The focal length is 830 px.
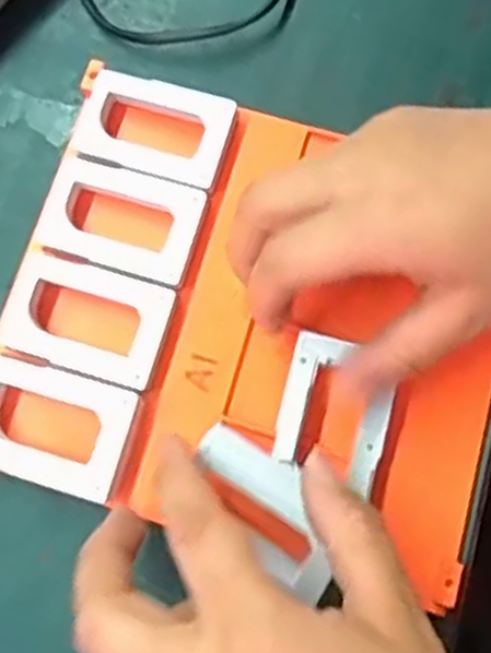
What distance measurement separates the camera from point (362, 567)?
263 mm

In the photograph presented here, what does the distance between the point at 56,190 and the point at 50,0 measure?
0.099m

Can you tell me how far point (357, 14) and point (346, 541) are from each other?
0.725 feet

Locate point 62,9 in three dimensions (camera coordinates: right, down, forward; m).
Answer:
(-0.083, -0.143, 0.359)

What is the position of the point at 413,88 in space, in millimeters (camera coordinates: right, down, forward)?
(74, -104, 352)

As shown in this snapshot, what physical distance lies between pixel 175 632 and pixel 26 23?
0.844 ft

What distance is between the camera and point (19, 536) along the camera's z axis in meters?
0.334

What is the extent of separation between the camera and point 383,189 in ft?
0.837

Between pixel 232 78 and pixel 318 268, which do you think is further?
pixel 232 78

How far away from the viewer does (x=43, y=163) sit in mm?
349

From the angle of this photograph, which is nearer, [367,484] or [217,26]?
[367,484]

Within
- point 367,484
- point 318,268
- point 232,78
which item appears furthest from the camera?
point 232,78

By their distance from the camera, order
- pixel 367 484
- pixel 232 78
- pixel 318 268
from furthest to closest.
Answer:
pixel 232 78 > pixel 367 484 > pixel 318 268

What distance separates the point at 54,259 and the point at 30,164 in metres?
0.052

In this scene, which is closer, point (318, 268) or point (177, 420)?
point (318, 268)

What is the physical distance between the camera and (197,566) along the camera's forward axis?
0.259m

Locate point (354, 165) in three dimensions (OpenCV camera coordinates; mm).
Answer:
(36, -52, 266)

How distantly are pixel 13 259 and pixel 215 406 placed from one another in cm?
10.2

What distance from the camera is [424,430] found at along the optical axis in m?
0.318

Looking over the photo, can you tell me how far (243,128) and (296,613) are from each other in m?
0.185

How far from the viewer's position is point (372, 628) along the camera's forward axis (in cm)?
25.4

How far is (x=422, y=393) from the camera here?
0.319 meters

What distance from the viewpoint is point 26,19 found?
361 millimetres
